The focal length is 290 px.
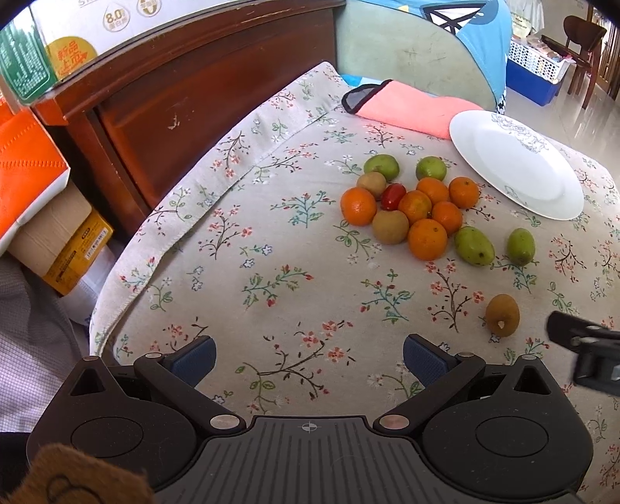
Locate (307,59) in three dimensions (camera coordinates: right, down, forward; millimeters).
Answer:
(-6, -335, 378)

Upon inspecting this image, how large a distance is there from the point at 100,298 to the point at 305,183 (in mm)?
230

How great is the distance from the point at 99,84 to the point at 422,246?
285 millimetres

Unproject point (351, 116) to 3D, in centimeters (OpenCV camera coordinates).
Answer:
(5.7, -21.3, 36.5)

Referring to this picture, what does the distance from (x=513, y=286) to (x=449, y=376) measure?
17.9cm

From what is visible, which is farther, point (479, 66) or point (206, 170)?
point (479, 66)

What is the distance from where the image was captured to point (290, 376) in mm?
183

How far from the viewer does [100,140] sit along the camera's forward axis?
0.188m

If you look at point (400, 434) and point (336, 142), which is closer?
point (400, 434)

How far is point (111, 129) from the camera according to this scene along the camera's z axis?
0.190 m

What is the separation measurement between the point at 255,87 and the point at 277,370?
330 mm

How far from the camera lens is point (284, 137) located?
0.338m

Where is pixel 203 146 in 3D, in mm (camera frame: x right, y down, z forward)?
(-122, -138, 292)

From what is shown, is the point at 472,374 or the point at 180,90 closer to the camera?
the point at 472,374

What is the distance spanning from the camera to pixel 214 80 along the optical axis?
0.259 m

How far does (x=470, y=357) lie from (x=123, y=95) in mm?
298

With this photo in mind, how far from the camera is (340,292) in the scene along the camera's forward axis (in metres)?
0.216

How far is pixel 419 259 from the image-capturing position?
0.225 meters

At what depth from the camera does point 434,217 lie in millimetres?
226

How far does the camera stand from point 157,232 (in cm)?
24.1

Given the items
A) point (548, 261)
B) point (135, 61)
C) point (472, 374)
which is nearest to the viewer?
point (472, 374)

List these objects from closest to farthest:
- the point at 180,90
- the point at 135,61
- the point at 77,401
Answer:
1. the point at 77,401
2. the point at 135,61
3. the point at 180,90

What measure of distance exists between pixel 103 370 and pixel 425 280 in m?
0.213
